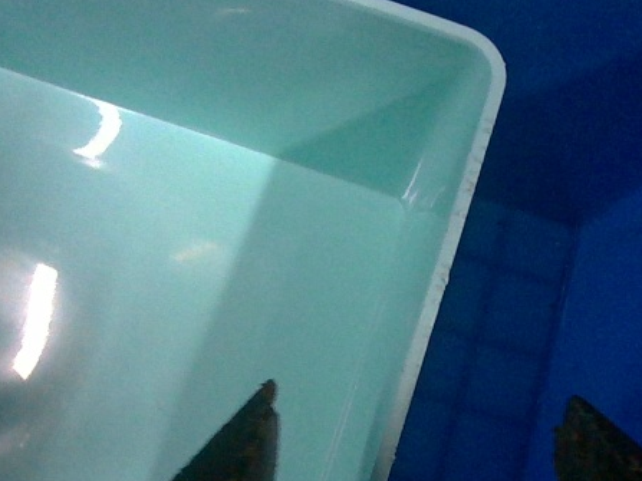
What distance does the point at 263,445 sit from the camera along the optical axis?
0.282 feet

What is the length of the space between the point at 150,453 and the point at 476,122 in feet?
0.537

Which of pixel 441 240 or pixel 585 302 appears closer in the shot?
pixel 441 240

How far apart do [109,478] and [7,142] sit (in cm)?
13.8

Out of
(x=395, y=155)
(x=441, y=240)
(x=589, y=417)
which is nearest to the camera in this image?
(x=589, y=417)

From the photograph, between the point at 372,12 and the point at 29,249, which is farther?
the point at 29,249

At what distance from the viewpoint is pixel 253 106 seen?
0.678 feet

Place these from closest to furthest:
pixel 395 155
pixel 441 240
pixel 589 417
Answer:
pixel 589 417 < pixel 441 240 < pixel 395 155

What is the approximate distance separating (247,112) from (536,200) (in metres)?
0.128

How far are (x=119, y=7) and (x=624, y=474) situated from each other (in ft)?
0.571

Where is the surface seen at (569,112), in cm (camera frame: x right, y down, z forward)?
(8.6, -4.4, 19.5)

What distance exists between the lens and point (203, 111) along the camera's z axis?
0.223 metres

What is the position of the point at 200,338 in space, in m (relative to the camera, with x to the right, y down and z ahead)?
(-0.046, 0.038, 0.221)

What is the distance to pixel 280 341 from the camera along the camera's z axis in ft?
0.724

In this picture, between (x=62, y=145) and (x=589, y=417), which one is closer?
(x=589, y=417)

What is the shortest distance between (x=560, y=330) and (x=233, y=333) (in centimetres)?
13.0

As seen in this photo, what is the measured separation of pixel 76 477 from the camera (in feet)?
0.684

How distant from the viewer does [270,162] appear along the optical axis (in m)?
0.238

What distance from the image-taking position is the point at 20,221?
23.3 centimetres

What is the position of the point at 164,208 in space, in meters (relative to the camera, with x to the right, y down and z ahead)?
(-0.062, -0.012, 0.234)

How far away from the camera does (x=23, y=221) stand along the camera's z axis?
0.233 meters

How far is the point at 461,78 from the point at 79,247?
0.160 meters

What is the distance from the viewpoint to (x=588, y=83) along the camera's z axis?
7.02 inches
